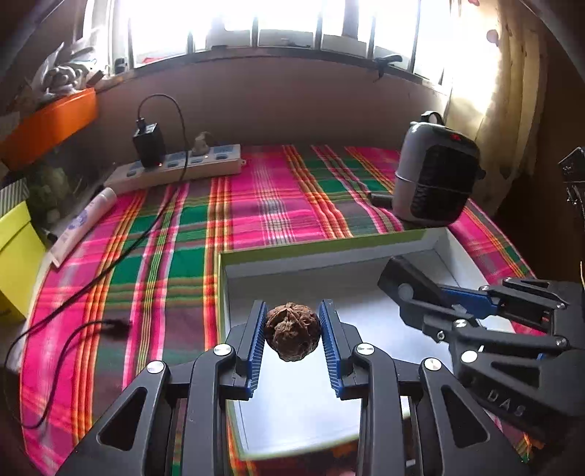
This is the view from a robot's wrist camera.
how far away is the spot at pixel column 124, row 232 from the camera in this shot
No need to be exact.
I'd say 23 cm.
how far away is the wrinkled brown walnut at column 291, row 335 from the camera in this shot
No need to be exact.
I'd say 10 cm.
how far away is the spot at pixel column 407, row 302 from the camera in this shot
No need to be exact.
I'd say 13 cm.
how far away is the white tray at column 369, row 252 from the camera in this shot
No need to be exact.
I'd say 21 cm.
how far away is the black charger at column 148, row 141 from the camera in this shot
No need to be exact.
I'd say 27 cm.
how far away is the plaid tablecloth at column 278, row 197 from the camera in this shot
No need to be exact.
I'd say 29 cm.
